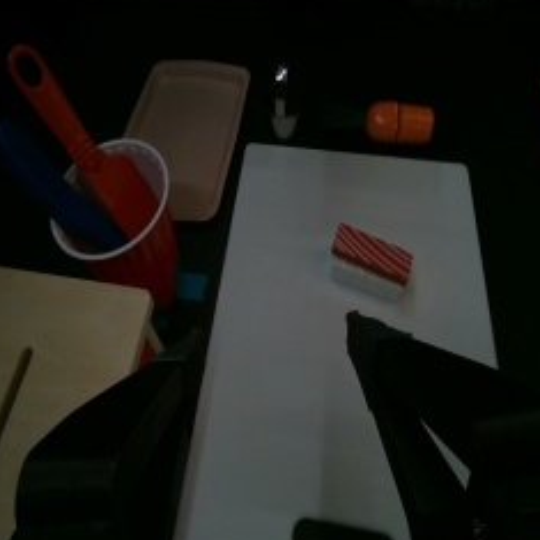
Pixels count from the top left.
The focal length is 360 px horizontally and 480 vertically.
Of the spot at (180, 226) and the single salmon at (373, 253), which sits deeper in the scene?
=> The spot at (180, 226)
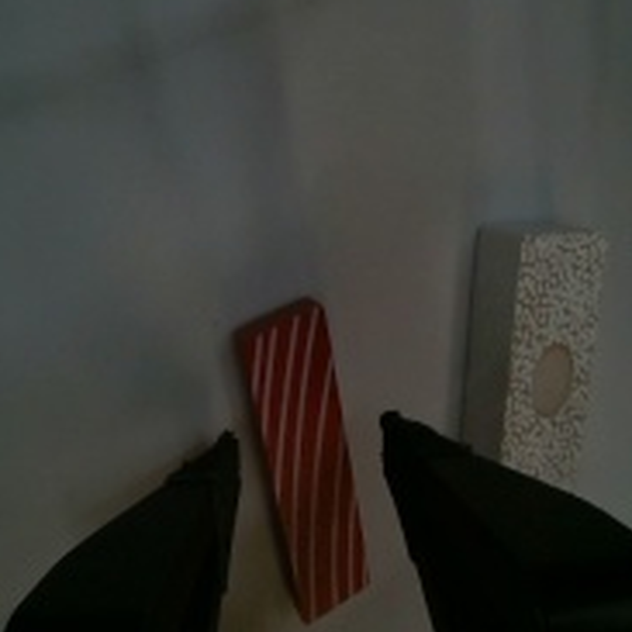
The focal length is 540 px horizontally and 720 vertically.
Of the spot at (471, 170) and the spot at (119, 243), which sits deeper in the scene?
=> The spot at (471, 170)
